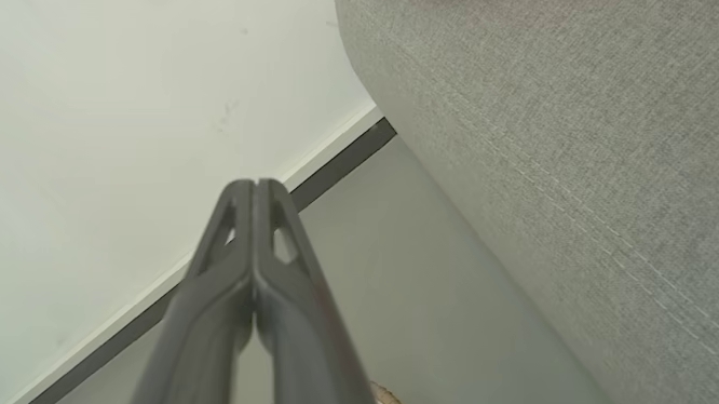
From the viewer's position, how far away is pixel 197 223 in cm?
76.2

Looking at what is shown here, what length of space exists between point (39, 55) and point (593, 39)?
0.568 m

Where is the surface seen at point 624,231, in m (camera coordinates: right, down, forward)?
(0.099, 0.011, 0.215)

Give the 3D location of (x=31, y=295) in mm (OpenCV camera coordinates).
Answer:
(-507, 147, 751)

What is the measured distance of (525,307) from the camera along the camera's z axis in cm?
56.0

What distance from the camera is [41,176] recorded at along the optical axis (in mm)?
638

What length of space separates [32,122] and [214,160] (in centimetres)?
23.5

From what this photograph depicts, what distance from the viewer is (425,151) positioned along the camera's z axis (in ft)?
1.212

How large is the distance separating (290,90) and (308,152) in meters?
0.103

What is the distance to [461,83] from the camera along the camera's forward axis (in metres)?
0.299

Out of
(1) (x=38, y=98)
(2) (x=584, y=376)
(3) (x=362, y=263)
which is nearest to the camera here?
(2) (x=584, y=376)

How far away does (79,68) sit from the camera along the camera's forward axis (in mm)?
572

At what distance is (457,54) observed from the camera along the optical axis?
303 mm

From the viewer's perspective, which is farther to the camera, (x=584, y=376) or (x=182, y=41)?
(x=182, y=41)

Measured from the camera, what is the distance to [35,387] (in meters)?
0.864

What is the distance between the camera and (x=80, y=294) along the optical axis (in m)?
0.777

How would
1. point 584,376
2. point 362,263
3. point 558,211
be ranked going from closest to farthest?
point 558,211 < point 584,376 < point 362,263

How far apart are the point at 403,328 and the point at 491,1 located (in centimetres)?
42.0

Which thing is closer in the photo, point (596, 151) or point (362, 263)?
point (596, 151)

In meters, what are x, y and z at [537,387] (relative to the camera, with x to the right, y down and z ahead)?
(0.161, 0.170, 0.517)

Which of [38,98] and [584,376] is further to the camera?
[38,98]

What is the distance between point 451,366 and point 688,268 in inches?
16.03

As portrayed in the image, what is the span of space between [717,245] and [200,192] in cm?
64.4
